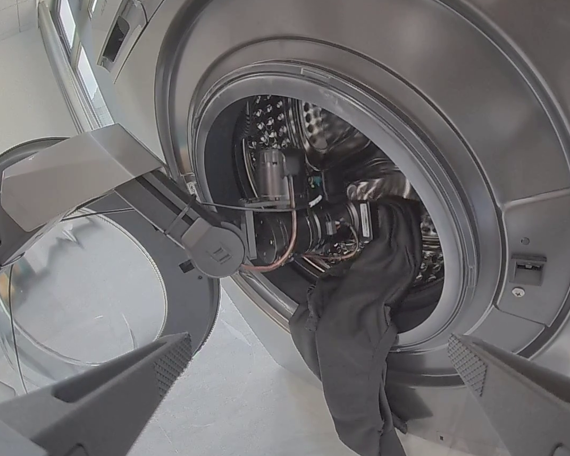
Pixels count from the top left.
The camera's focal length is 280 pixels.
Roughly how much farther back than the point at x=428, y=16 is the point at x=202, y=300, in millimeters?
343 mm
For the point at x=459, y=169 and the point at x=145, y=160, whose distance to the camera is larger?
The point at x=145, y=160
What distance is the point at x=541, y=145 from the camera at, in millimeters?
92 mm
